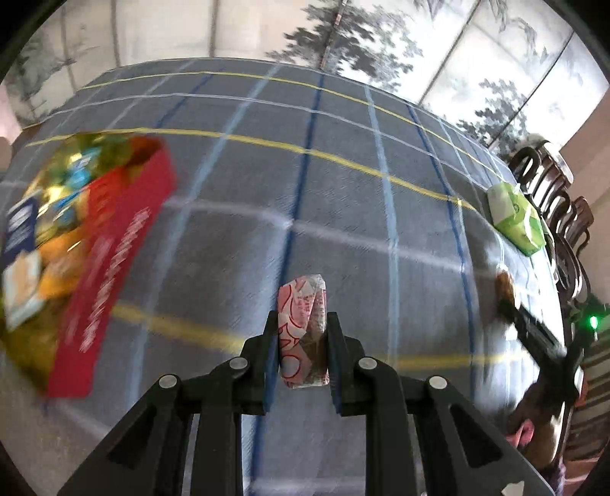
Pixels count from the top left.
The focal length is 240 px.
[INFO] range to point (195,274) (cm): 17
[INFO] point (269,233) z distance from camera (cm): 20
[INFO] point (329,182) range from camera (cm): 25
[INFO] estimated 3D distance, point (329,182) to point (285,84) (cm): 26
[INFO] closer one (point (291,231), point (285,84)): point (291,231)
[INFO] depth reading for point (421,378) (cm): 17
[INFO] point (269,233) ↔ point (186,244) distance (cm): 7
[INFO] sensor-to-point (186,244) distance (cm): 18
